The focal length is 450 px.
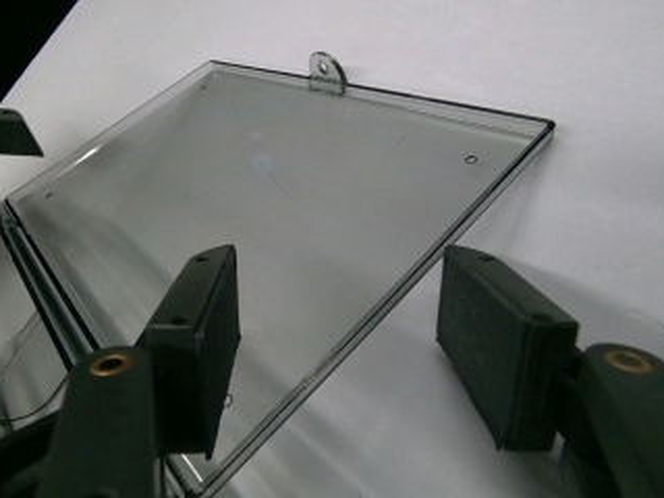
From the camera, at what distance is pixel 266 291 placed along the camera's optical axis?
0.151 metres

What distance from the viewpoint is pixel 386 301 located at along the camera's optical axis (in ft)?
0.421

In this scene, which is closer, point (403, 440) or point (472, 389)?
point (472, 389)

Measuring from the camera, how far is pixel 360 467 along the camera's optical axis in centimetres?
11.1

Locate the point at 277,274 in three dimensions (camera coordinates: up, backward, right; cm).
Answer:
(-0.9, -15.2, -1.9)

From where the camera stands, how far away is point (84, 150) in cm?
27.8

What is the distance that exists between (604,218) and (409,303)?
1.99 inches

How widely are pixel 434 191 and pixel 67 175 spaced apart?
0.239 meters

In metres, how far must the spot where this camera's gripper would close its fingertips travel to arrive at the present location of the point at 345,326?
0.024

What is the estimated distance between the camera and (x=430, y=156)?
0.144 meters

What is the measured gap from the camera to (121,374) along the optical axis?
2.34 inches

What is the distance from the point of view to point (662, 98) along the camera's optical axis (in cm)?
11.8

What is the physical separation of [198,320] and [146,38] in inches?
12.39

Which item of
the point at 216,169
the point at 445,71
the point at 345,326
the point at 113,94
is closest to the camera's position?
the point at 345,326

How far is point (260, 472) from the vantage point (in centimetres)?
12.3

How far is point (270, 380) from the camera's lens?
0.134 m

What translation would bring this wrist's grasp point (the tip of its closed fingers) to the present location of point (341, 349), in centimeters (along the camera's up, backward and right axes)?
(-2.2, -1.5, 0.2)

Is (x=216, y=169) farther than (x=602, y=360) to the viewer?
Yes

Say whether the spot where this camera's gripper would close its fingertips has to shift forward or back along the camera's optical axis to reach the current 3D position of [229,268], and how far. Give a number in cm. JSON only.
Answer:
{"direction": "back", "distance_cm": 1.9}

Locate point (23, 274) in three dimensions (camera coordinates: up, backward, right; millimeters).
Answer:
(-8, -139, -100)

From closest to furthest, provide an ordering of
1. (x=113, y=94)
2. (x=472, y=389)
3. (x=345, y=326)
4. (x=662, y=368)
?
(x=662, y=368) < (x=472, y=389) < (x=345, y=326) < (x=113, y=94)

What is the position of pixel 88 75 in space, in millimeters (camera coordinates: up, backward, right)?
(137, -342, -193)

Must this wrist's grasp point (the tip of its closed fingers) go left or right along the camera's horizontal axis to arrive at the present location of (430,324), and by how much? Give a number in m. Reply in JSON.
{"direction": "right", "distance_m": 0.025}

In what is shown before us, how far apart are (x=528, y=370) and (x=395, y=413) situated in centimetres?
5.1

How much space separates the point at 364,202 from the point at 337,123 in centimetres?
4.1

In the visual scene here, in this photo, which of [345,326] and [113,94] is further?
[113,94]

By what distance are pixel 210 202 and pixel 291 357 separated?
0.280 feet
